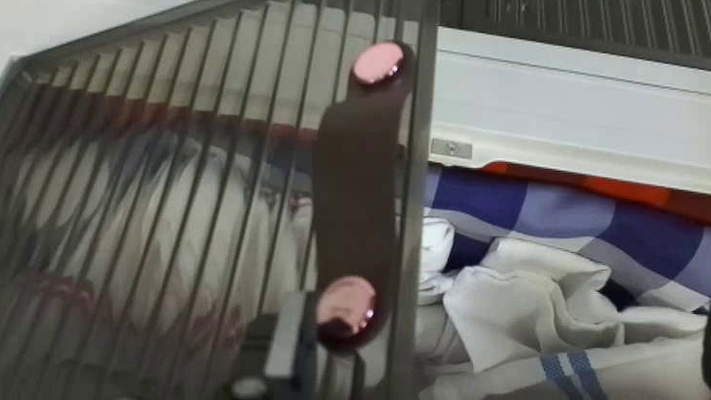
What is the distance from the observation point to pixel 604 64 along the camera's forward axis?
0.344 meters

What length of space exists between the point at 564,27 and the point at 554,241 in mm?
110

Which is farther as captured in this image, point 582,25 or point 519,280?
point 519,280

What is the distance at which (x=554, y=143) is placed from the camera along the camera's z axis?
0.319 m

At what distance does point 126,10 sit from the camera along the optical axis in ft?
1.133

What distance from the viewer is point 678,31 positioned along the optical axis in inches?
14.50

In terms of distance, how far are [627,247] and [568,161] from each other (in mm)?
67

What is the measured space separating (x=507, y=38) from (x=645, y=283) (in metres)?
0.146

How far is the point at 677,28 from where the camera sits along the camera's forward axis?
0.369 meters

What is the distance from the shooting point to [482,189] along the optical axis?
357 mm

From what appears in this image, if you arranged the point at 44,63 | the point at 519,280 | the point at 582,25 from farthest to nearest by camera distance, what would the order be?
the point at 519,280 → the point at 582,25 → the point at 44,63

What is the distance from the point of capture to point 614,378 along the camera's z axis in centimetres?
38.1

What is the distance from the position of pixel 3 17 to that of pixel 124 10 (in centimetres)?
5.4

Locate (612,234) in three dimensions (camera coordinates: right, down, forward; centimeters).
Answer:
(13.0, 1.7, 35.4)

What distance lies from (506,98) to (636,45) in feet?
0.264

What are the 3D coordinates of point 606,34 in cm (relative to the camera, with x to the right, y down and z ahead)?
(12.8, -8.4, 36.3)

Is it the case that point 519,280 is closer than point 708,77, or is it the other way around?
point 708,77

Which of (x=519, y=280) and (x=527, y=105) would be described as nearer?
(x=527, y=105)

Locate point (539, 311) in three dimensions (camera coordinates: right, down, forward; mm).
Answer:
(108, 66, 411)

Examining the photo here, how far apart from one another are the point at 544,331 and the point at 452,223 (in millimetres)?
88

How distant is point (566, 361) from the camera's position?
382 millimetres

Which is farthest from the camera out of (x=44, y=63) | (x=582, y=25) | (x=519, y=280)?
(x=519, y=280)

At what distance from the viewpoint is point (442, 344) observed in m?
0.424
